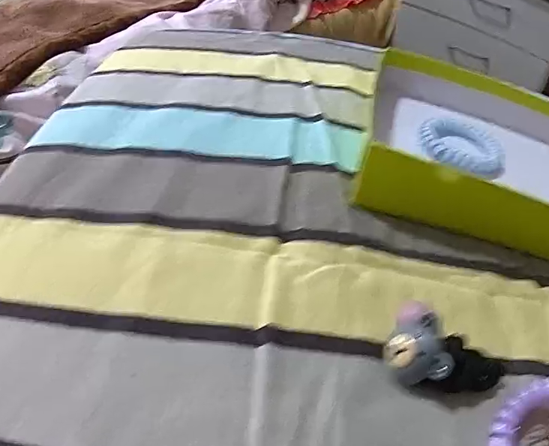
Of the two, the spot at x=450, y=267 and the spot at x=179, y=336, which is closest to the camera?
The spot at x=179, y=336, it seems.
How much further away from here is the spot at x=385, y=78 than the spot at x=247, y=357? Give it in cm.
16.5 centimeters behind.
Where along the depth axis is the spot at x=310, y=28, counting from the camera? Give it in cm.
The depth is 86.4 centimeters.
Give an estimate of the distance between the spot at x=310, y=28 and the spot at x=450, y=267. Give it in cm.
Straight line: 79.1 centimeters.
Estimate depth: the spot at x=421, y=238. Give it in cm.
20.2 centimeters.
